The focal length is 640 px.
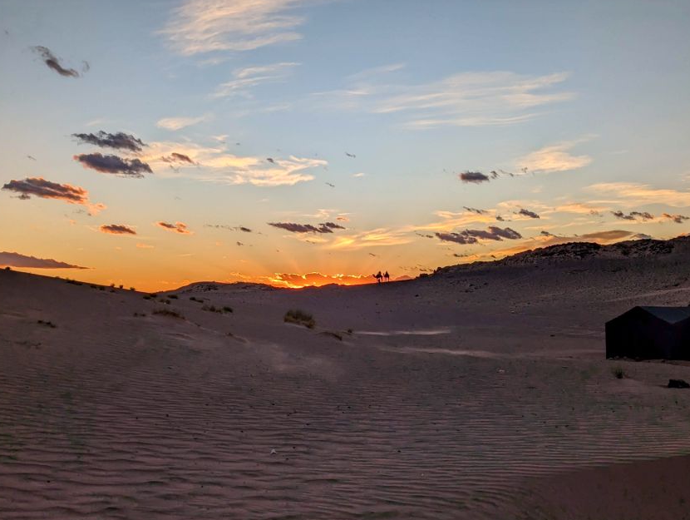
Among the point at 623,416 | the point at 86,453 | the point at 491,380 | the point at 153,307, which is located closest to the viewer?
the point at 86,453

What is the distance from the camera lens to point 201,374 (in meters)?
15.4

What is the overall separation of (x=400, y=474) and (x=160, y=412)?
468 cm

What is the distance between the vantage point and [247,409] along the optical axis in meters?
12.0

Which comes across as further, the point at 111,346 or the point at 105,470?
the point at 111,346

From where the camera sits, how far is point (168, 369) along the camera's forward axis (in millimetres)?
15428

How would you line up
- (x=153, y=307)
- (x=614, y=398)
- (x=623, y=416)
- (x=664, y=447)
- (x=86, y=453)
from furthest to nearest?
1. (x=153, y=307)
2. (x=614, y=398)
3. (x=623, y=416)
4. (x=664, y=447)
5. (x=86, y=453)

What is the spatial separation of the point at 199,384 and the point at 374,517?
8.30 metres

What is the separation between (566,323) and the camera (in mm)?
54426

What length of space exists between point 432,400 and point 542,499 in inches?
289

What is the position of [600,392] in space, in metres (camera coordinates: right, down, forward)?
(6.91, 3.58, 17.35)

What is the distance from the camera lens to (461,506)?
23.0ft

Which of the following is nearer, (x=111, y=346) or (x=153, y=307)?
(x=111, y=346)

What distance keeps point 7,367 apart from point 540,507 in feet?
33.7

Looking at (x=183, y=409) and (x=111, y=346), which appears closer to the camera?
(x=183, y=409)

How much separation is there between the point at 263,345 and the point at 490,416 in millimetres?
12503

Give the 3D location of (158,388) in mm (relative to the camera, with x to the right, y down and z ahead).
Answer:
(-3788, 2601, 13007)

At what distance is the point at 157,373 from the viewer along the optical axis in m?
14.6

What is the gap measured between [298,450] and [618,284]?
7674 cm

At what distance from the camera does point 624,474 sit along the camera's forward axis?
27.7 feet

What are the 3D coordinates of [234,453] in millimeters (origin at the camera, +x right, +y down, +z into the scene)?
(-1509, 2635, 8716)

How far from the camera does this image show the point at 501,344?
3865 centimetres

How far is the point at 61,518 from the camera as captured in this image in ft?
19.1
